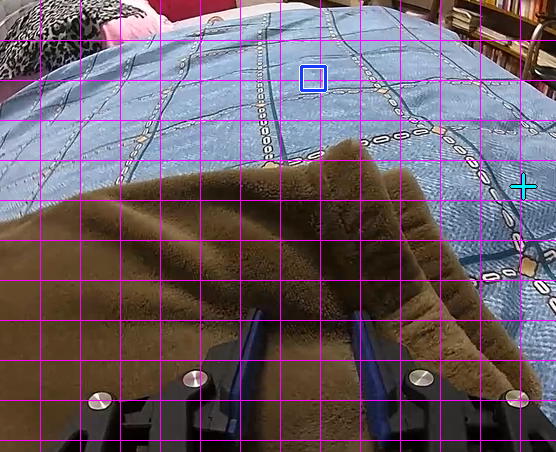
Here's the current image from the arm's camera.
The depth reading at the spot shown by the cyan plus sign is 17 centimeters.
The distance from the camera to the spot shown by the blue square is 35 centimeters.
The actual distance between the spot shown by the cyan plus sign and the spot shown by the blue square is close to 27 centimeters.
